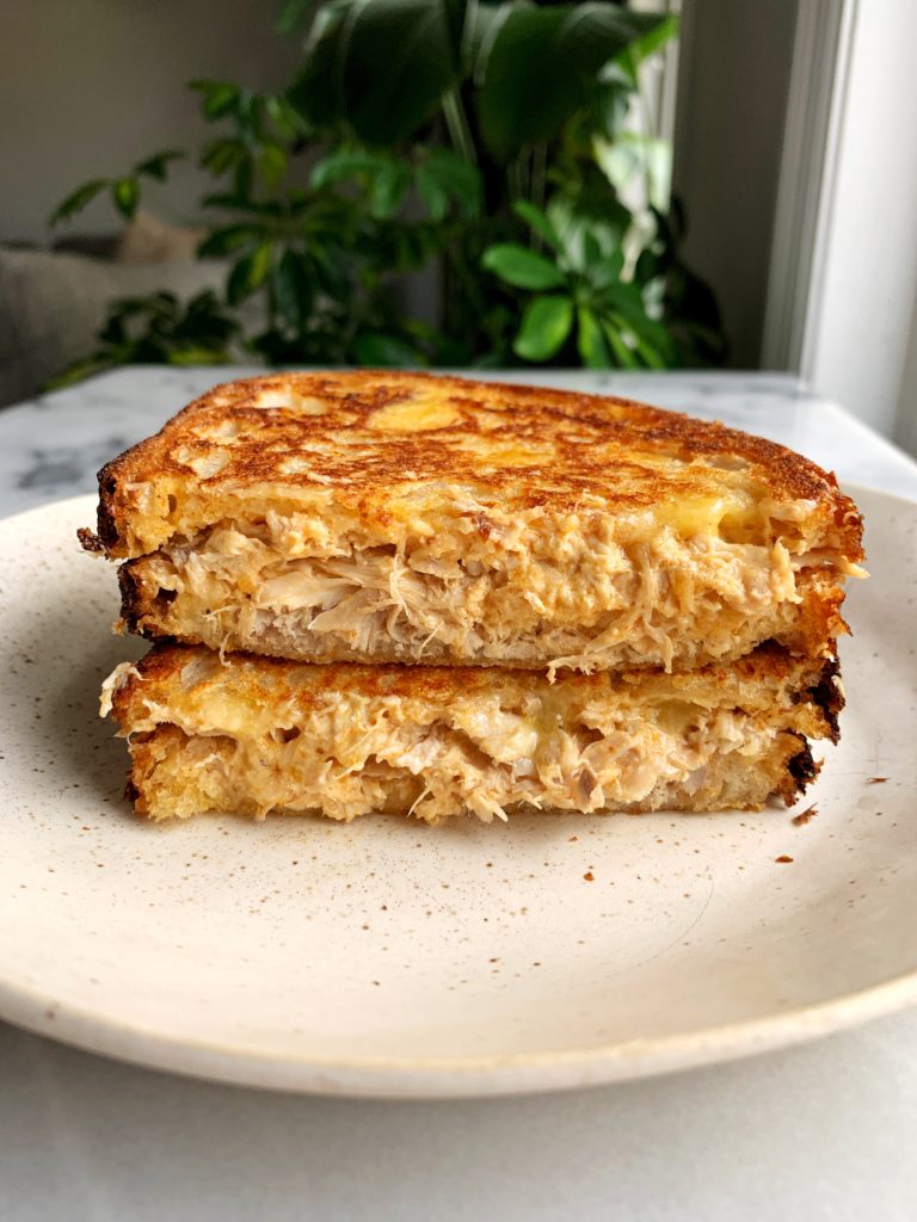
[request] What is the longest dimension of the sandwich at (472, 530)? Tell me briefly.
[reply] I make the sandwich at (472, 530) about 125 mm.
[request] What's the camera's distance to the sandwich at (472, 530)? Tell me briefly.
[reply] I'd say 270 mm.
